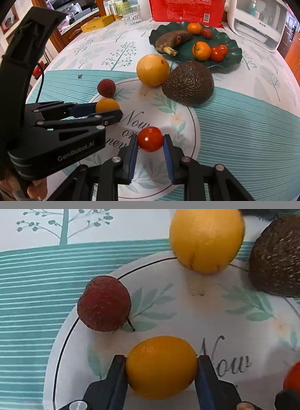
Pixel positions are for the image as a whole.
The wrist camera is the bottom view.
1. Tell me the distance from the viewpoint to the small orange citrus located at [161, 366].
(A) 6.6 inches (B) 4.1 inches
B
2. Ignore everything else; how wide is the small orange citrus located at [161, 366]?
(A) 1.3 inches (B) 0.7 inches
A
